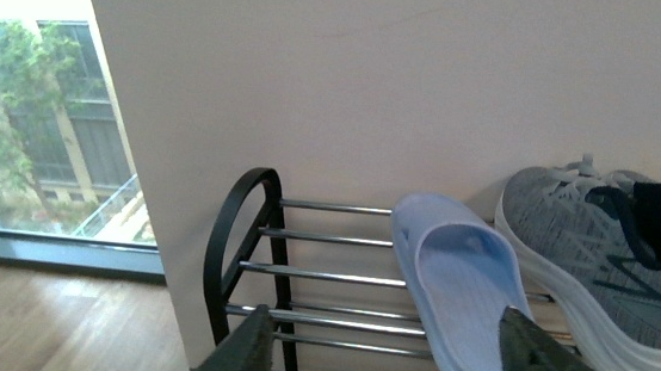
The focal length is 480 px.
Query: The outer grey sneaker @ (613, 254): still ahead of the fingertips after they advance 0.1 m in the direction they face? Return JSON.
Result: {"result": true}
Query: Is the outer grey sneaker @ (613, 254) left or right of the gripper, and by how much, in m? Return JSON. Count left as positive.
Result: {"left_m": -0.181}
